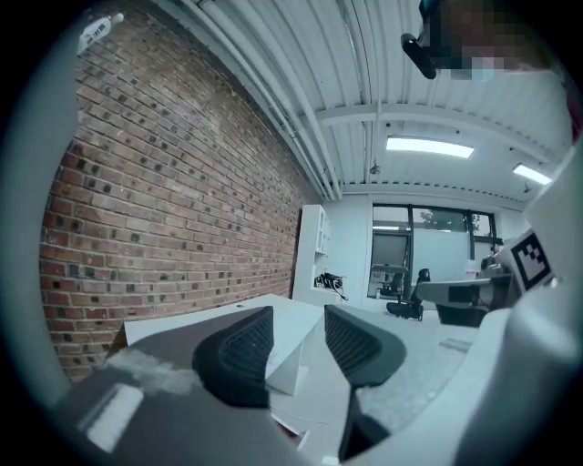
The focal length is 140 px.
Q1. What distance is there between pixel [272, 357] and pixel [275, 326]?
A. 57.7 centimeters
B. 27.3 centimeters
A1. B

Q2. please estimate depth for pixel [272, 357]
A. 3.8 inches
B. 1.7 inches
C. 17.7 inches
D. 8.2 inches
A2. C

